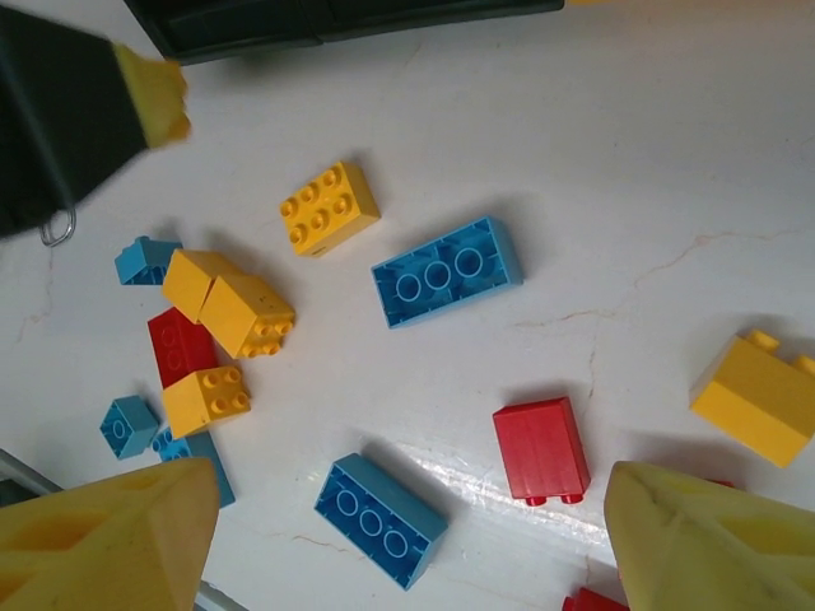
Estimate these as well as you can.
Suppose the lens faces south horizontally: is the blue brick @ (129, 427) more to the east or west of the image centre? East
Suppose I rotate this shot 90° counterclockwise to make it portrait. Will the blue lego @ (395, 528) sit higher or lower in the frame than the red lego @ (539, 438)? Lower
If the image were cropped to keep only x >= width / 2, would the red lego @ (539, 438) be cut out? No
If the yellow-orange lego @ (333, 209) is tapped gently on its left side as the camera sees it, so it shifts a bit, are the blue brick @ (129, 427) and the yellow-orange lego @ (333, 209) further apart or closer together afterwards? Further apart
